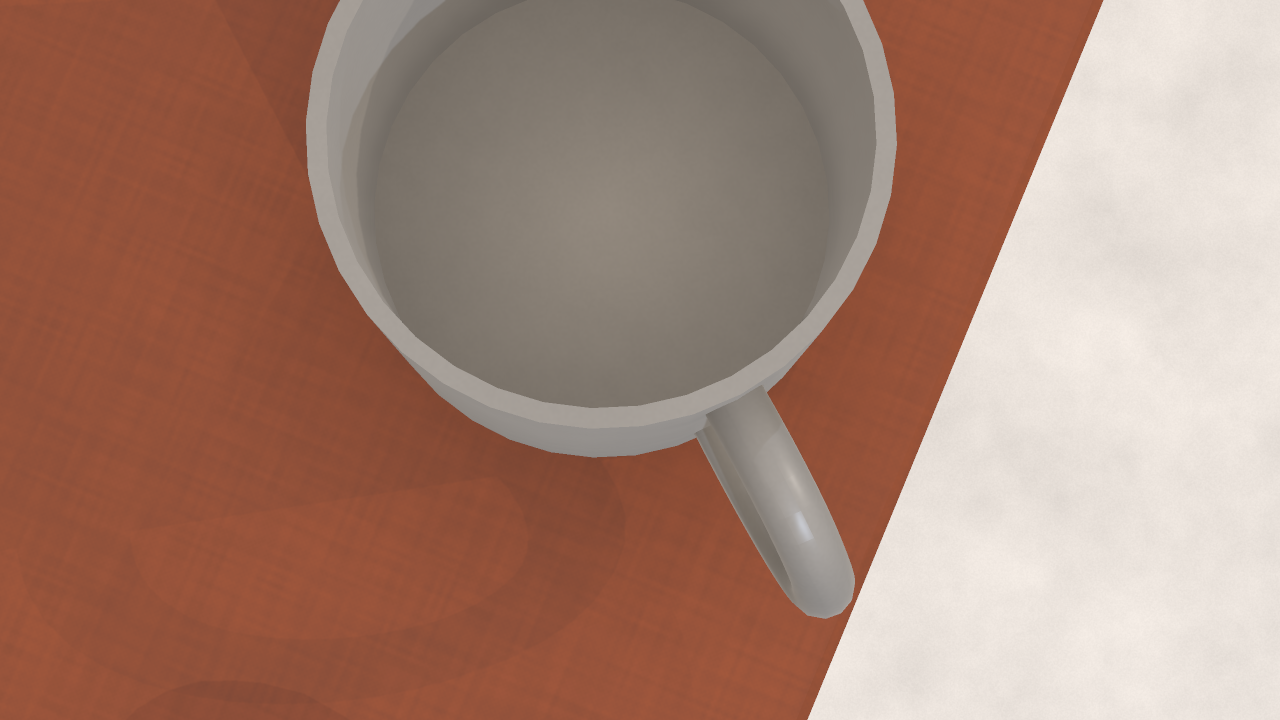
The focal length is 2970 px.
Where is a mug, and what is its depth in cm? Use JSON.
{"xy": [614, 222], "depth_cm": 52.7}
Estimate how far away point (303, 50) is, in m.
0.53
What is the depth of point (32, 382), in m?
0.53
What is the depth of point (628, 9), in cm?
53.0
